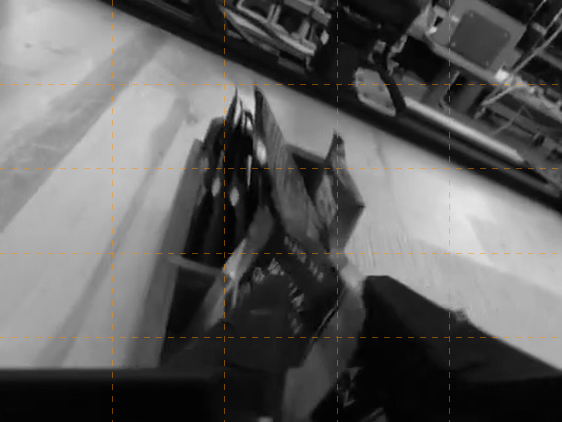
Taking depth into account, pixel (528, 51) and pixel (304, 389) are 4.87m apart.
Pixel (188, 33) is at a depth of 0.43m.
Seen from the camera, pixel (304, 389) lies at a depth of 0.10m.
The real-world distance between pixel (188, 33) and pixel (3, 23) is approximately 0.17m.
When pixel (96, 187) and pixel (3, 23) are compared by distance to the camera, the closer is pixel (96, 187).
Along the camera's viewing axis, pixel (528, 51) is 4.01m out.
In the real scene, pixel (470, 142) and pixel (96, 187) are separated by 0.50m, point to point.
